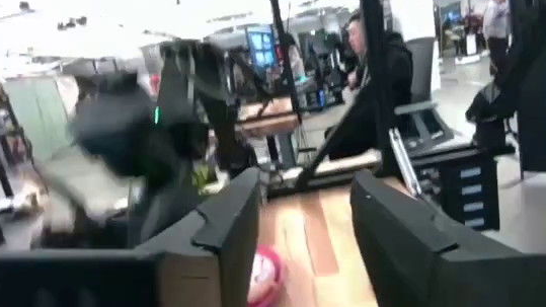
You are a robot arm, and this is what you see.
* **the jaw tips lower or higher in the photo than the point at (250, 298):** Higher.
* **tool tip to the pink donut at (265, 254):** 436mm.
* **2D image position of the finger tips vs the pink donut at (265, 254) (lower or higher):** Higher.
